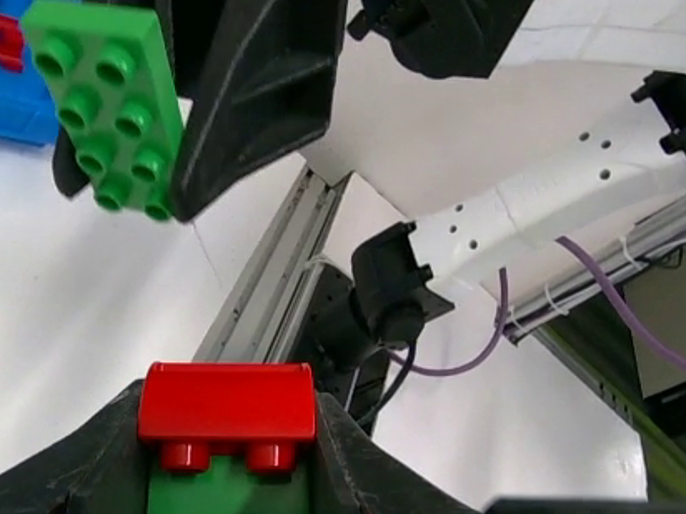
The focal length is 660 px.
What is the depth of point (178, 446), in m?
0.117
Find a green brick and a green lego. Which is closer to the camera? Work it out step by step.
Green brick: pixel (222, 513), depth ≈ 12.0 cm
Green lego: pixel (100, 60), depth ≈ 14.7 cm
Comparison: 12.0 < 14.7
Closer to the camera: green brick
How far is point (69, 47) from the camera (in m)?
0.150
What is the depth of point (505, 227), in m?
0.488
